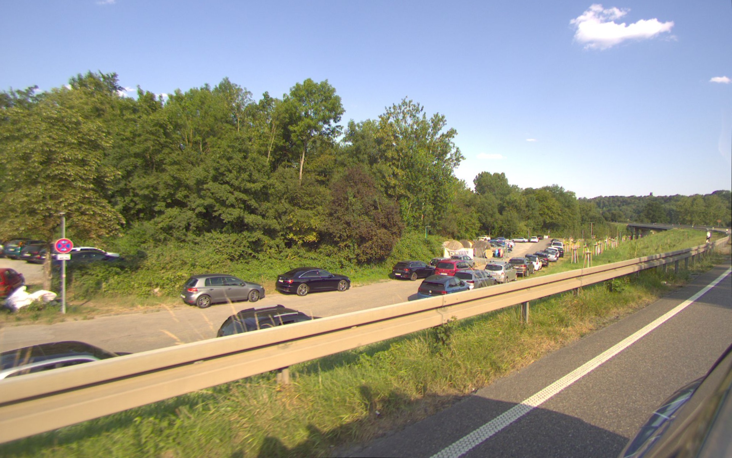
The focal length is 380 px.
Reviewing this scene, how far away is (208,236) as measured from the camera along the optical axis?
96.8 feet

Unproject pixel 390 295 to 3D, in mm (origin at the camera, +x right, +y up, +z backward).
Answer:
(1757, -4037, -22256)

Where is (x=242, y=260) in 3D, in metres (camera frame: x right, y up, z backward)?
(-9.19, -2.67, -29.32)

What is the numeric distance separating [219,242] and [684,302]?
88.3 feet

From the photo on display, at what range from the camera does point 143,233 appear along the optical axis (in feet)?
101

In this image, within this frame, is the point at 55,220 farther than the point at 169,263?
No

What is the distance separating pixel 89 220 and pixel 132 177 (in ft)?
47.0

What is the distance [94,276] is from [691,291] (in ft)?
79.5

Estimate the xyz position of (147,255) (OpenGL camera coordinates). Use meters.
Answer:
(-12.71, -1.77, -22.55)

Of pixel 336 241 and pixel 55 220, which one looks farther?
pixel 336 241

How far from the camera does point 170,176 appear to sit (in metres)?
28.8

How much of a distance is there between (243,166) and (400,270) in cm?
1401

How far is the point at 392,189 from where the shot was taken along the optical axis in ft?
152

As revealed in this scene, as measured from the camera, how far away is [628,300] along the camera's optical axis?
758 centimetres

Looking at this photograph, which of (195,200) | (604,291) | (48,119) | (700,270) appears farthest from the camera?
(195,200)

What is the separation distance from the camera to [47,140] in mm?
15480

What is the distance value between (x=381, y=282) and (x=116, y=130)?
927 inches

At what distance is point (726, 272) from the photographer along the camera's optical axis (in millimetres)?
12242

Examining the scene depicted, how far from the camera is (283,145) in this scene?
166 ft

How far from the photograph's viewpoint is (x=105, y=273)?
1991 centimetres

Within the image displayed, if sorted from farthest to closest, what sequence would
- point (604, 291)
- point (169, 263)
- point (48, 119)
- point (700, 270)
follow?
point (169, 263), point (48, 119), point (700, 270), point (604, 291)

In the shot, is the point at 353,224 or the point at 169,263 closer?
the point at 169,263

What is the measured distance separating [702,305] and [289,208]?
2856 cm
